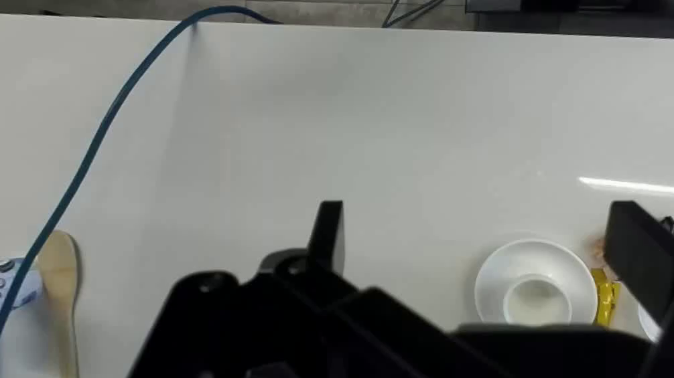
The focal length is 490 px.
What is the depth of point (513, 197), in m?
0.52
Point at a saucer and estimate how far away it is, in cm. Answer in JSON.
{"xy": [508, 265], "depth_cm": 50.9}
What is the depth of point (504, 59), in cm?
50.8
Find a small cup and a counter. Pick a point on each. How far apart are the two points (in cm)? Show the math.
Small cup: pixel (538, 301), depth ≈ 51.4 cm
Counter: pixel (380, 114), depth ≈ 54.4 cm
Gap across the image ≈ 25.8 cm
Depth gap = 54.4 − 51.4 = 3.0 cm
Distance = √(gap across the image² + depth gap²) = √(25.8² + 3.0²) = 26.0 cm
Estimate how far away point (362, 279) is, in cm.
56.3
